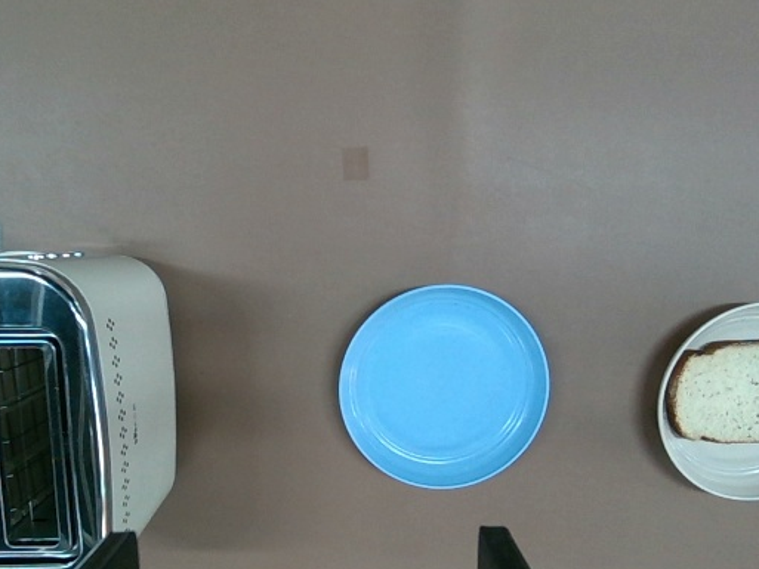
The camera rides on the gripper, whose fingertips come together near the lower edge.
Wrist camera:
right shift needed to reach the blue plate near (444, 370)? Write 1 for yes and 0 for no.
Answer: 1
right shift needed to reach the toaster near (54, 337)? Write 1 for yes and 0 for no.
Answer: 0
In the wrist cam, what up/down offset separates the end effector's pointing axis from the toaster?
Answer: 1.4 inches up in the wrist view.
